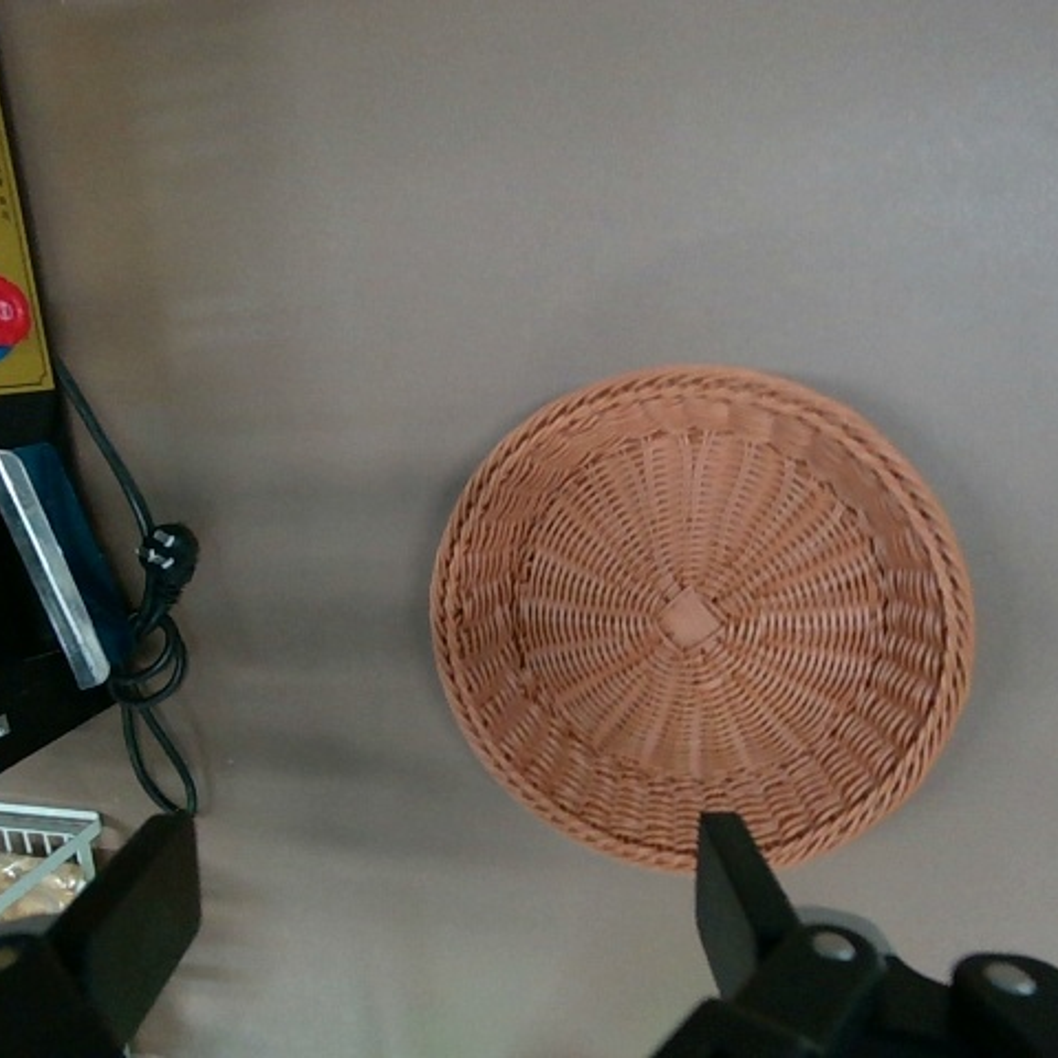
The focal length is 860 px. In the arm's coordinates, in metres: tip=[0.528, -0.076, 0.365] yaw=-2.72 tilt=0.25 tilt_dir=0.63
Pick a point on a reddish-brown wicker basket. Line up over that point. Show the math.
Reddish-brown wicker basket: at (704, 613)
Going straight down, the gripper lands at: (661, 503)
Gap right in the image ≈ 0.026 m
Gap up in the image ≈ -0.066 m
Image right, in the arm's axes = (cos(yaw), sin(yaw)) = (cos(-2.72), sin(-2.72)) = (-0.912, -0.409)
Image up, in the arm's axes = (-sin(yaw), cos(yaw)) = (0.409, -0.912)
Move = gap right × image right + gap up × image up = 0.026 × (-0.912, -0.409) + (-0.066) × (0.409, -0.912) = (-0.051, 0.050) m
Target = tip + move = (0.528, -0.076) + (-0.051, 0.050) = (0.477, -0.026) m
Distance to move = √((-0.051)² + 0.050²) = 0.071 m
Already lined up (within 0.02 m)? 0.071 ≥ 0.02, so no
